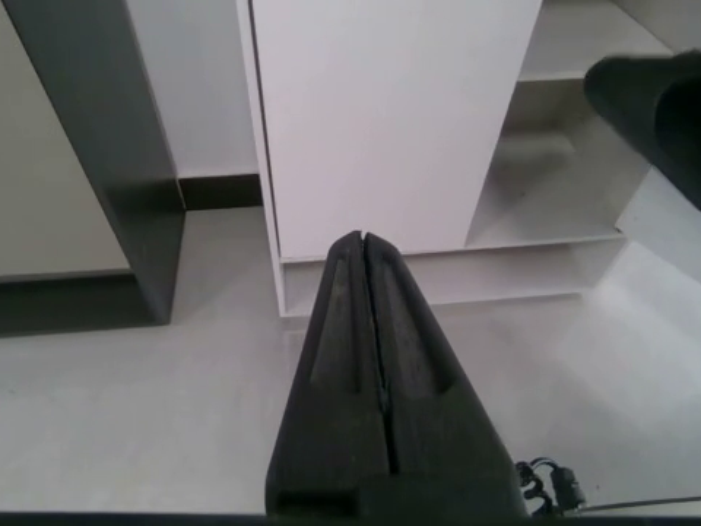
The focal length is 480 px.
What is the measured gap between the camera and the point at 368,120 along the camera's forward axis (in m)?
0.419

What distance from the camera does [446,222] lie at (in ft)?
1.736

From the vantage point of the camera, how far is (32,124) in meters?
0.378

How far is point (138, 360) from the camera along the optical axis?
0.588 metres

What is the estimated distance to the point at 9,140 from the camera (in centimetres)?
38.5

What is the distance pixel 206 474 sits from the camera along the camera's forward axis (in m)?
0.503

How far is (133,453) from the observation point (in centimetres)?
51.3

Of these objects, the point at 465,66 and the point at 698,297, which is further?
the point at 698,297

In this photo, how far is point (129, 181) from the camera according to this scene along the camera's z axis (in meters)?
0.513

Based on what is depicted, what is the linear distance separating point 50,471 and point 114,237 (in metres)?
0.267

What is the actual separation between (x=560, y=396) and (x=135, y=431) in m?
0.508

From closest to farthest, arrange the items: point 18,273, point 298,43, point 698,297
point 298,43 → point 18,273 → point 698,297

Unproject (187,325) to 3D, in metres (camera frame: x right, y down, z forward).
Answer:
(-0.219, 0.083, 0.626)

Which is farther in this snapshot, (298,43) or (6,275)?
(6,275)

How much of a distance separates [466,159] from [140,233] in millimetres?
367

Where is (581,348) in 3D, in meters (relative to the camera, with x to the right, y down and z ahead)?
(0.301, 0.112, 0.636)

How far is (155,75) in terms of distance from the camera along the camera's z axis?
0.605 meters

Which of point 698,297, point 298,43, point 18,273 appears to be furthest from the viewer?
point 698,297

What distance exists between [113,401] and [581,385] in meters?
0.574

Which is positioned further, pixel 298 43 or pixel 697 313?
pixel 697 313

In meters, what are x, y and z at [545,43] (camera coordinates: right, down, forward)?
(0.206, -0.234, 0.519)

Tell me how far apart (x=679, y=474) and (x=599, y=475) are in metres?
0.091

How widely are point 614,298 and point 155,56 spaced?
0.695 metres
